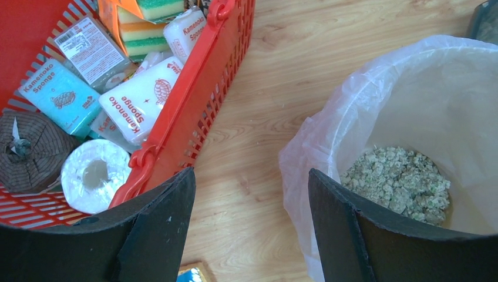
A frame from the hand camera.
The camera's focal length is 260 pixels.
forward gripper travel left to the red basket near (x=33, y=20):
27.9 cm
remaining TCP advance to the printed roll near (x=96, y=168):
10.5 cm
the red basket lateral side vs the fingertips:
left
